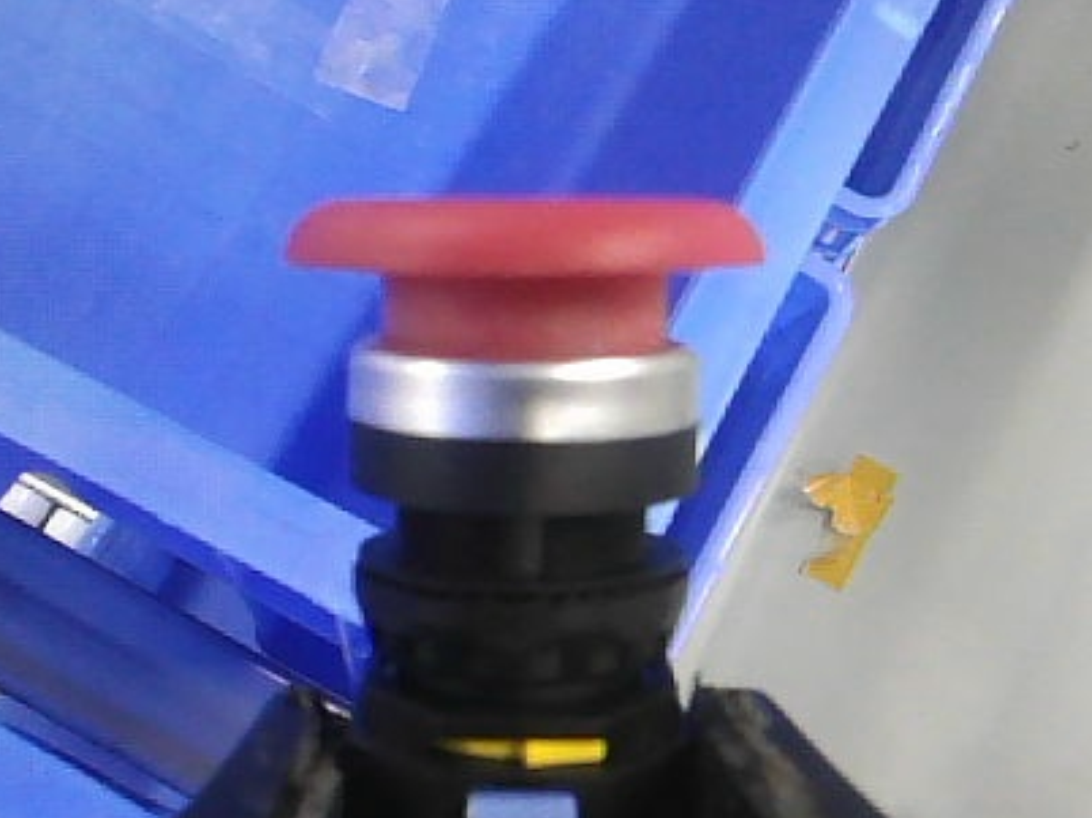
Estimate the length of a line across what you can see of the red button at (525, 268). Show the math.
Physical size: about 1.1 cm
Endpoints: (525, 199), (525, 360)
Apparent size = 360 - 199 = 161 px
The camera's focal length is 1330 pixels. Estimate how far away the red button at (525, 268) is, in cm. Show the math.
Depth = focal length * physical size / apparent size = 1330 * 1.1 / 161 = 9.1 cm
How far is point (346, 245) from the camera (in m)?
0.094
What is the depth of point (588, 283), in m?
0.093
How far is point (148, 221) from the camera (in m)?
0.399
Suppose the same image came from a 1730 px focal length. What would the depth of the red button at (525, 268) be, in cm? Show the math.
Depth = focal length * physical size / apparent size = 1730 * 1.1 / 161 = 11.8 cm
